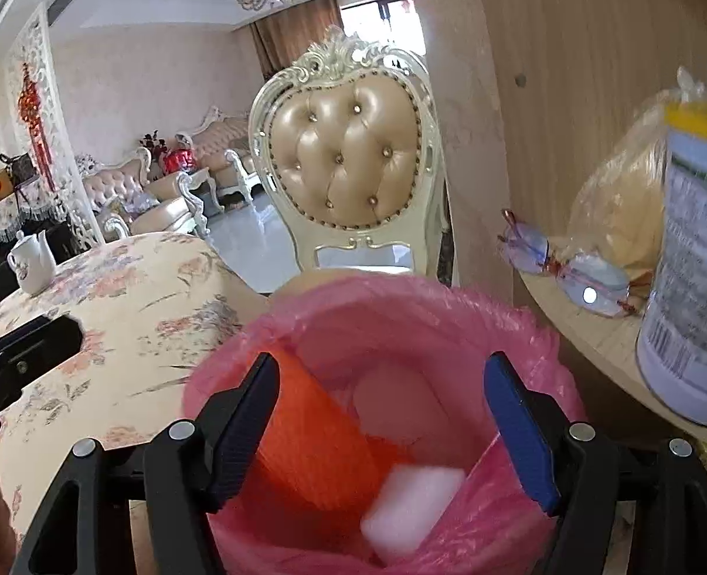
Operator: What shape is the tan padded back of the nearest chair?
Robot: It is a rounded oval, wider at the top and narrower toward the bottom.
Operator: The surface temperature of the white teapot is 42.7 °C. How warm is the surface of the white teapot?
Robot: The surface of the white teapot is at 42.7 °C.
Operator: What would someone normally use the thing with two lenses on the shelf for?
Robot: It is worn over the eyes to help a person see better or to shield them.
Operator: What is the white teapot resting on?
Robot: The table with the floral cloth.
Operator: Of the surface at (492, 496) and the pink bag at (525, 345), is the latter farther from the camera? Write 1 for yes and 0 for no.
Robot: 1
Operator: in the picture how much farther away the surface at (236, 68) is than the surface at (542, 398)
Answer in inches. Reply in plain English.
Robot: The surface at (236, 68) is 179.2 inches farther back.
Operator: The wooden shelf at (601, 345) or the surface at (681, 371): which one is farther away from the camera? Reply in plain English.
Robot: Looks like the wooden shelf at (601, 345).
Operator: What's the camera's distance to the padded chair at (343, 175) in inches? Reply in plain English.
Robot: Roughly 33.8 inches.
